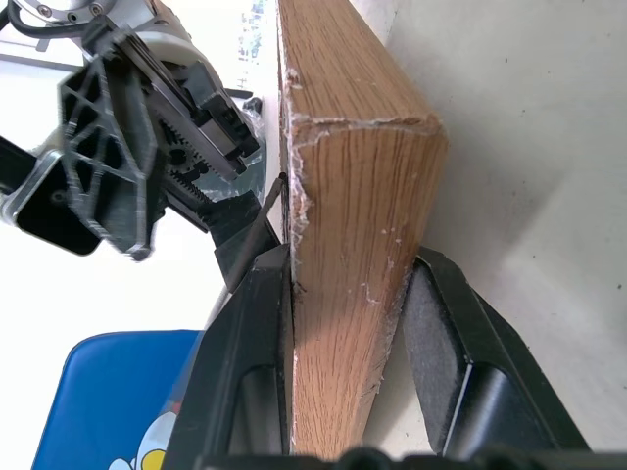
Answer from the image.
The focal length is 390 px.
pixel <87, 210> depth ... 10.3 cm
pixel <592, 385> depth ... 7.3 cm
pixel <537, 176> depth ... 8.6 cm
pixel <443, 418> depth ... 7.1 cm
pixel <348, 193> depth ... 7.0 cm
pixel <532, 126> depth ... 8.9 cm
